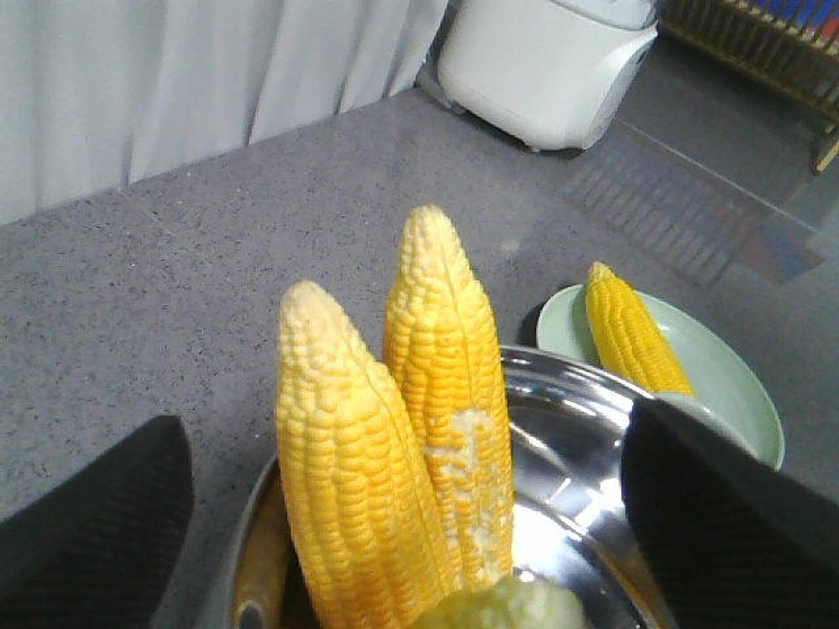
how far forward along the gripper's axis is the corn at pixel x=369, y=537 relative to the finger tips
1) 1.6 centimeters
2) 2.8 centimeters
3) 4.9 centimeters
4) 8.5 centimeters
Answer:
3
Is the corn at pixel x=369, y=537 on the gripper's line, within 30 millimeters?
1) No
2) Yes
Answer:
1
